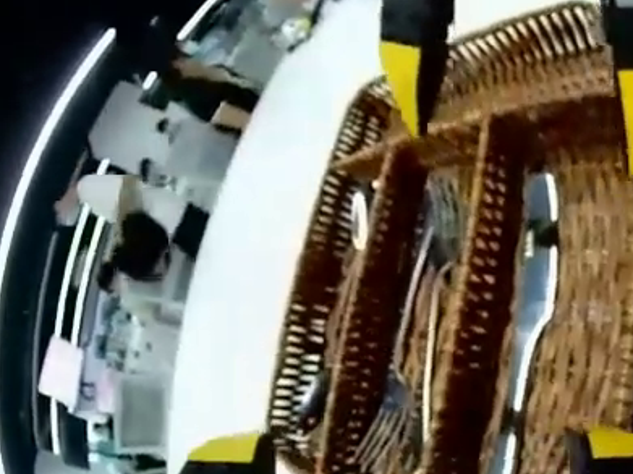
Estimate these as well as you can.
- the spot at (224, 392) depth value (centimeters): 43
- extra camera distance the spot at (612, 139) compared to the spot at (428, 42) (centimeters): 3
- shallower of the spot at (292, 270) and the spot at (570, 133): spot at (570, 133)
- nearer the camera, the spot at (538, 139) or the spot at (206, 358): spot at (538, 139)
- 3D distance between the spot at (612, 139) and the spot at (224, 392) (centimeters): 49
